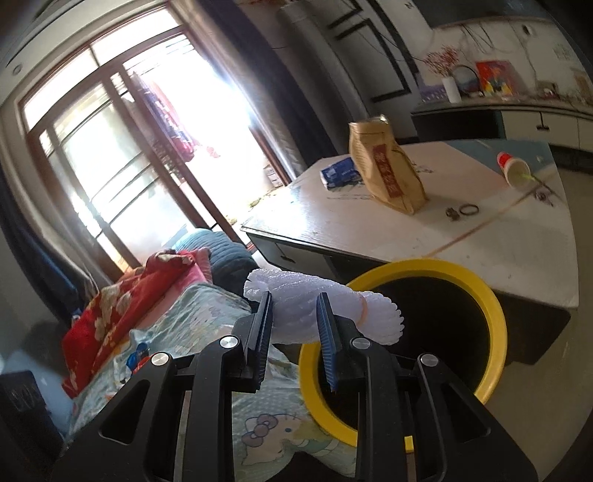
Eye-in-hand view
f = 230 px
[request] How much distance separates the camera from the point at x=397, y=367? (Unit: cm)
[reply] ~6.7 centimetres
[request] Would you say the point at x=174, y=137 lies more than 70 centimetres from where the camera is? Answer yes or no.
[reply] Yes
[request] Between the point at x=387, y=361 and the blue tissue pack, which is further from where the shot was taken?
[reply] The blue tissue pack
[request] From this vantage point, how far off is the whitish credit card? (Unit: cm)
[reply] I can't spot any whitish credit card.
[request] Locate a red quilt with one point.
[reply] x=122, y=304
